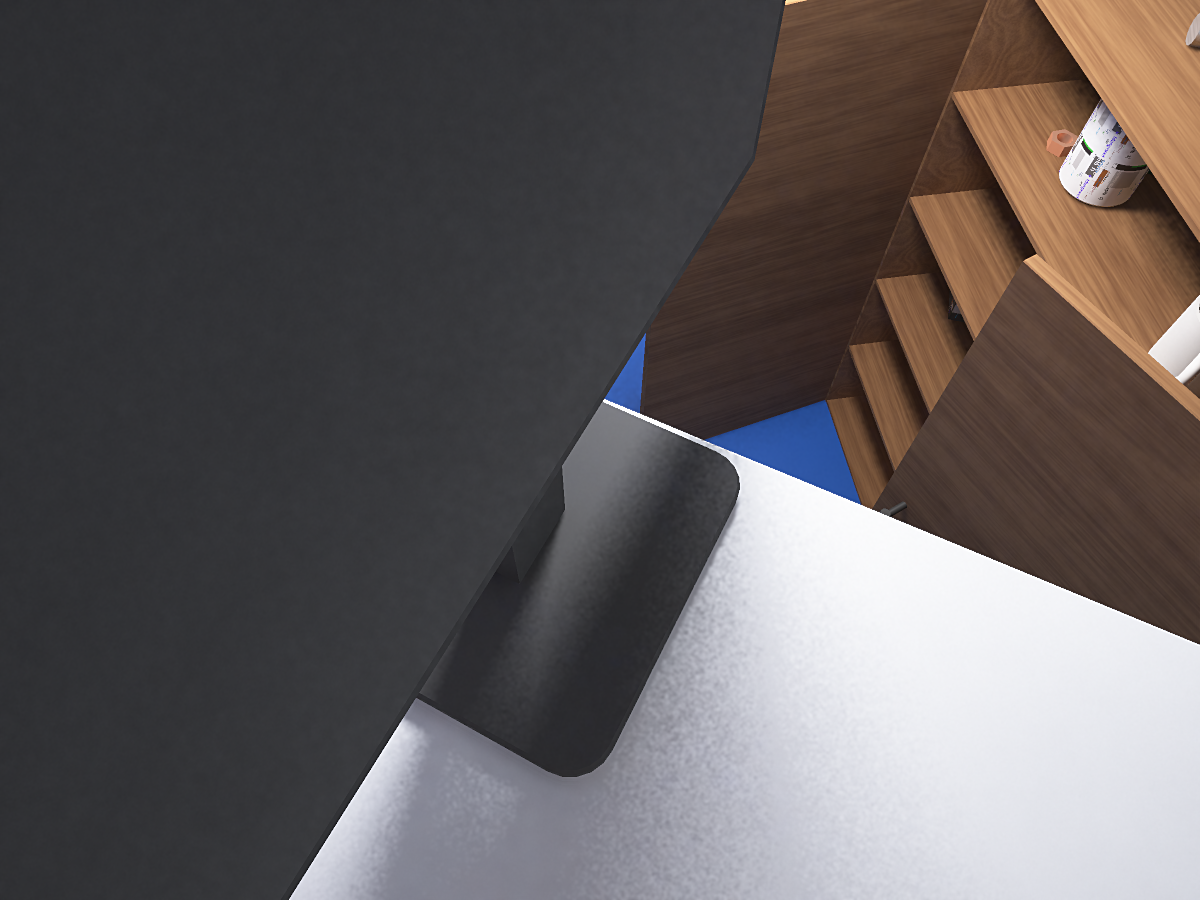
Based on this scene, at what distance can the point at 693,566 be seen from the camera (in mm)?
512

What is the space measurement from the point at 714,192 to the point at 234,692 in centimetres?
37.9

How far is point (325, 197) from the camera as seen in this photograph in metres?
0.187

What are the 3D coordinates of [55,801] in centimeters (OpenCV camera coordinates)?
(-11.9, 7.7, 18.9)

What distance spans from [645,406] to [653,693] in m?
0.857

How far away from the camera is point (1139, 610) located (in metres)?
0.694

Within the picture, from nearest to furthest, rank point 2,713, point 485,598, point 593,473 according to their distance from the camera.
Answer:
point 2,713, point 485,598, point 593,473

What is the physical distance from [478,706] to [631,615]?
9.9 centimetres

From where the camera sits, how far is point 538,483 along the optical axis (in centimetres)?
42.1

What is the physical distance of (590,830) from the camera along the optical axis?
1.469ft

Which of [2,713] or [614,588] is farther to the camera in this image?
[614,588]

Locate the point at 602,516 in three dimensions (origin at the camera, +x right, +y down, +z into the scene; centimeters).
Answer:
(0.2, 4.1, 52.8)

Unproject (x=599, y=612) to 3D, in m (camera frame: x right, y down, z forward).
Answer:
(0.000, 0.094, 0.497)

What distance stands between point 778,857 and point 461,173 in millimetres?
374

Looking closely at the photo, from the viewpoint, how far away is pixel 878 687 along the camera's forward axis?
0.486m

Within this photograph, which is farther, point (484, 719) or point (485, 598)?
point (485, 598)

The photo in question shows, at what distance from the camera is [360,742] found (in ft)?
1.133

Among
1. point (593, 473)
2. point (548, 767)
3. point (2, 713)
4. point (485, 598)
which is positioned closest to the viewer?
point (2, 713)

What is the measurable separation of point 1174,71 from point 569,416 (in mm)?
689

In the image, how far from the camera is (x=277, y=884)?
12.88 inches

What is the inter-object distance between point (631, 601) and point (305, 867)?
0.722 feet

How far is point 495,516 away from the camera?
38.2cm
